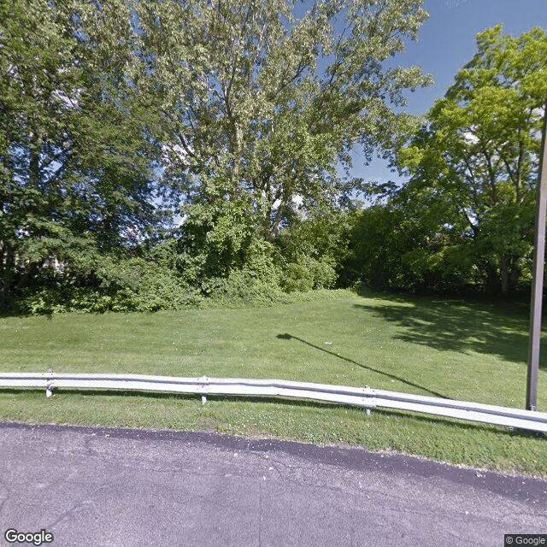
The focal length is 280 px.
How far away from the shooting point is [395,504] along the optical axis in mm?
2525

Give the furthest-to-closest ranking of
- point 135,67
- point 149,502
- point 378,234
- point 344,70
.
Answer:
point 378,234 > point 344,70 > point 135,67 > point 149,502

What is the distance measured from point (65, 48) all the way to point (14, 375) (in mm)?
9838

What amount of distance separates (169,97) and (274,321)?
9267 mm

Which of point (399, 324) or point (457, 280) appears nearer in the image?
point (399, 324)

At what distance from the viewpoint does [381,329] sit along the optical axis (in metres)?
9.75

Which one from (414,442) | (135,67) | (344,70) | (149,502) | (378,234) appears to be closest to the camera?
(149,502)

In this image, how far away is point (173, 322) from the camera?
31.0 ft

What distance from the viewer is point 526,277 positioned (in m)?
17.7

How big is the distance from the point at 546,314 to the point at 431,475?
15.2m

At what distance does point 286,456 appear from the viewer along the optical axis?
3.16 metres

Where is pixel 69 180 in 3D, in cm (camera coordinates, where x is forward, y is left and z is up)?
(903, 667, 304)

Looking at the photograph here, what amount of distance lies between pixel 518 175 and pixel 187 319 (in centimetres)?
1792

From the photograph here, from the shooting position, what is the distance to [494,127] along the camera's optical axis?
12531 mm

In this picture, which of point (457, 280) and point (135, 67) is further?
point (457, 280)

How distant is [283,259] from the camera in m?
15.4

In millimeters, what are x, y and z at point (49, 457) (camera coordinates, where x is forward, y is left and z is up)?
(3057, 2486, -2041)

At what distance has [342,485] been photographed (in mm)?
2746

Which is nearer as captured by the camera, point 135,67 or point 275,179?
point 135,67

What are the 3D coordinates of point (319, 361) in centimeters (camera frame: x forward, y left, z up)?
(641, -106, -204)

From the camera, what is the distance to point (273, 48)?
11.9 metres

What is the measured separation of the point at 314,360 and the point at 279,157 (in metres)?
10.0

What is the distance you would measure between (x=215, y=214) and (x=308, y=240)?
6463 millimetres
